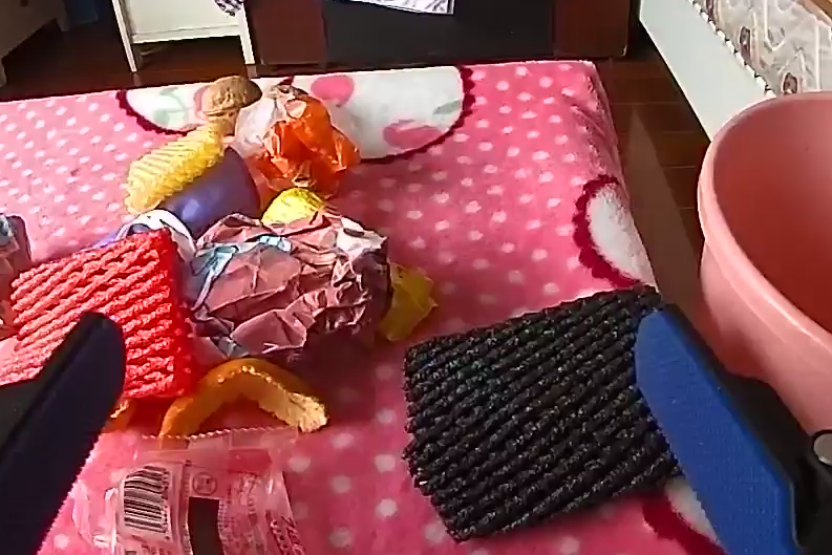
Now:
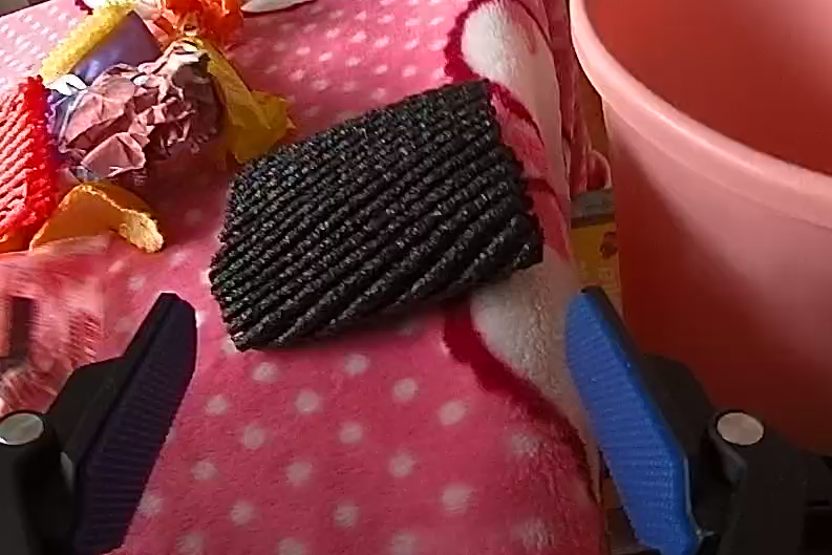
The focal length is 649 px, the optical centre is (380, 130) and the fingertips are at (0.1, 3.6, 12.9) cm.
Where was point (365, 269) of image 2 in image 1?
[589, 469]
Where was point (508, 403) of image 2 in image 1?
out of view
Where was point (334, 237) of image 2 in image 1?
[549, 438]
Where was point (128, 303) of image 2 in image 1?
[298, 488]
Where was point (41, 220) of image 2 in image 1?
[183, 395]
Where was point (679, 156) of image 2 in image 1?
[784, 338]
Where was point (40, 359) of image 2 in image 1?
out of view
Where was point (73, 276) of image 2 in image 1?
[254, 472]
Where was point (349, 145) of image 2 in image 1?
[540, 346]
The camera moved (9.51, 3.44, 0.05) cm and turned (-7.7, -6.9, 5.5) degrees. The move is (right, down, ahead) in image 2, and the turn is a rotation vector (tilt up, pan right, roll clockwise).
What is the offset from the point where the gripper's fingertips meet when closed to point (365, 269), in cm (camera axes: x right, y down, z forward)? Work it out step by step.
Match in image 1: (589, 469)
Lens distortion: too large to triangulate
Depth ≈ 16.8 cm
Right of the camera = (x − centre x) × depth / focal length = (365 − 380) × 16.8 / 649 = -0.4 cm
Down from the camera = (y − centre y) × depth / focal length = (269 − 130) × 16.8 / 649 = 3.6 cm
Offset = (right, down, depth) − fingertips = (-0.4, 3.6, 16.8) − (0.1, 3.6, 12.9) = (-0.5, 0.0, 3.9) cm
Between the fingers? no
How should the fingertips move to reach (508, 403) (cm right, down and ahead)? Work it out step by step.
Match in image 1: out of view, so can't triangulate
Depth ≈ 14.0 cm
Right of the camera ≈ 3.0 cm
Down from the camera ≈ 6.4 cm
Offset = (right, down, depth) − fingertips = (3.0, 6.4, 14.0) − (0.1, 3.6, 12.9) = (2.9, 2.8, 1.1) cm
Between the fingers? no
